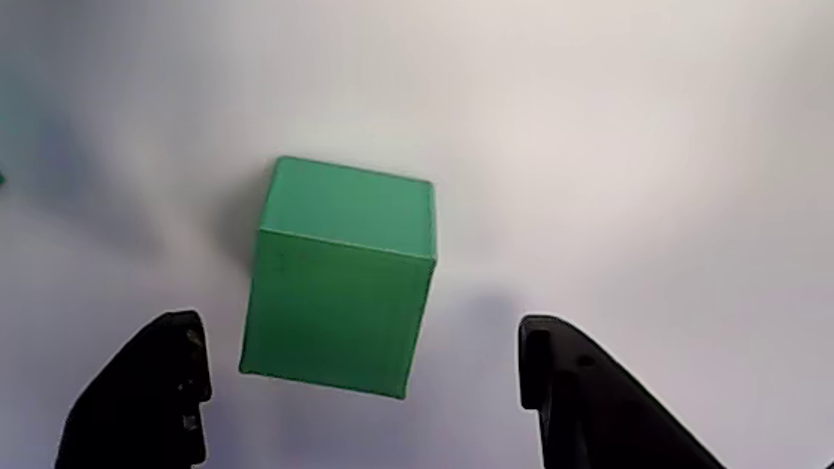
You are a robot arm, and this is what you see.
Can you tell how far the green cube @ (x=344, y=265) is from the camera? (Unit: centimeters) The depth of the green cube @ (x=344, y=265) is 9.5 centimeters.
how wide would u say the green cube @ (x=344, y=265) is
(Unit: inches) The span of the green cube @ (x=344, y=265) from edge to edge is 0.8 inches.
